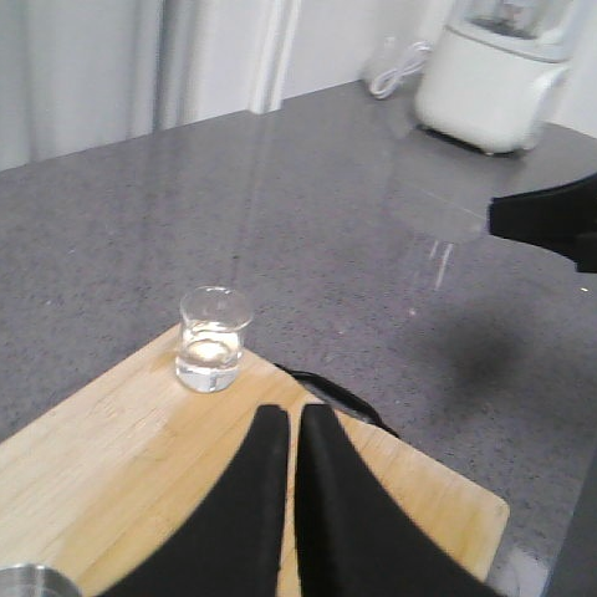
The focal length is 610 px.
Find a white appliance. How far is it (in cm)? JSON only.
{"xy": [498, 65], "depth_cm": 95.2}
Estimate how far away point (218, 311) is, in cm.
42.4
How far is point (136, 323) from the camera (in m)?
0.510
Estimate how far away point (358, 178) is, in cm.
84.6
